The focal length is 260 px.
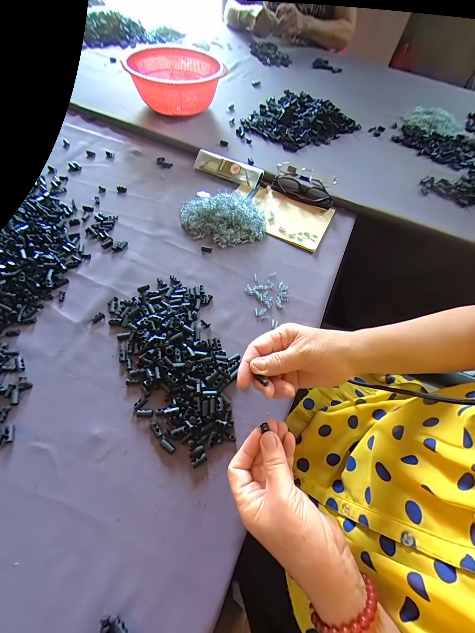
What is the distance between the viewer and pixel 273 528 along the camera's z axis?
22.2 cm

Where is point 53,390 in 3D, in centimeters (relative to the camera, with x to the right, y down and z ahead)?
(-23.6, 9.5, 33.7)

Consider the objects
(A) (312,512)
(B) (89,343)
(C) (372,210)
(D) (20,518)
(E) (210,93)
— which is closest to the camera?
(A) (312,512)

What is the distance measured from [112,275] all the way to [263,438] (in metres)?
0.345

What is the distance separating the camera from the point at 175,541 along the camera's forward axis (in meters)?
0.268

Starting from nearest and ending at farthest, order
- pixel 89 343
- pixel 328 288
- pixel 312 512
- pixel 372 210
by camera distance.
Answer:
pixel 312 512
pixel 89 343
pixel 328 288
pixel 372 210

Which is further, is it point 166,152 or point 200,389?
point 166,152

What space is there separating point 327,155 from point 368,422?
65.4 cm

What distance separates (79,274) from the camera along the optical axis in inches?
17.00

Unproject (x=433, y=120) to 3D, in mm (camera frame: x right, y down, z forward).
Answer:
(568, -571, 762)

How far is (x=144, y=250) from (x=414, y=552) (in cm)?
52.5

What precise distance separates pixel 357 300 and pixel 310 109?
537mm

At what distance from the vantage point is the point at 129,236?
47.9 centimetres

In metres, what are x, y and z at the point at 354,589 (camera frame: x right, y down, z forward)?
(0.092, 0.214, 0.206)

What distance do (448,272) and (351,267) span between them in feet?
0.635

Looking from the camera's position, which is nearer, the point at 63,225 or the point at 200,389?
the point at 200,389

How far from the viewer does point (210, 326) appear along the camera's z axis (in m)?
0.397

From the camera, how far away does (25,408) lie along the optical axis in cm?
32.4

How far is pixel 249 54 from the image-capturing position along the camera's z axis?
95.8cm

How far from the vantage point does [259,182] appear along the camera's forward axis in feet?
1.900

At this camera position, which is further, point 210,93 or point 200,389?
point 210,93

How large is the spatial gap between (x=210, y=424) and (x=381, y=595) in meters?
0.222

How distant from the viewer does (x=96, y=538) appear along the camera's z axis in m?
0.268
